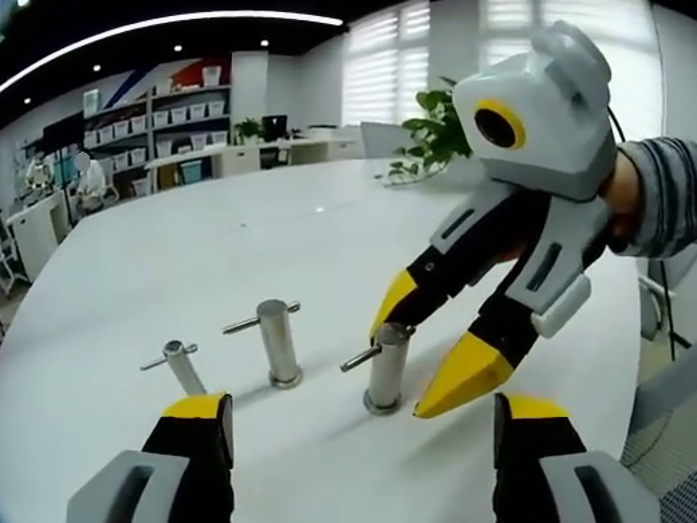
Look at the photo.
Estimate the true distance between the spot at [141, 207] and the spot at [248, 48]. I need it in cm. About 528.5 centimetres
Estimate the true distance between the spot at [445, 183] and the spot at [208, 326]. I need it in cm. About 82.5 centimetres
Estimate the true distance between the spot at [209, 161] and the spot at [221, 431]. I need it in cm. About 490.6 centimetres
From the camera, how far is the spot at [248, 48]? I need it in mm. About 4037 millimetres
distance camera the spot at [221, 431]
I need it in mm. About 76 millimetres
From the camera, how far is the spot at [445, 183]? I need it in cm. About 86.1 centimetres
